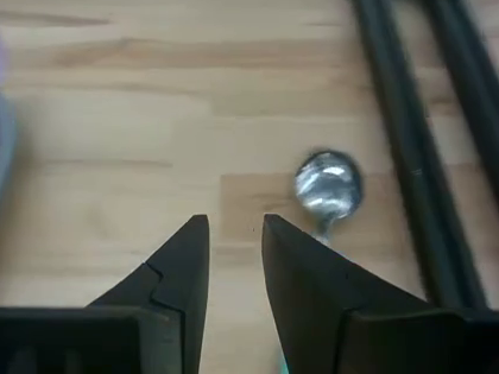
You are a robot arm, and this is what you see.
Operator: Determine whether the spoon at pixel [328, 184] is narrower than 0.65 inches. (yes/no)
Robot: no
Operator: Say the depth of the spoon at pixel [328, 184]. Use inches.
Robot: 9 inches
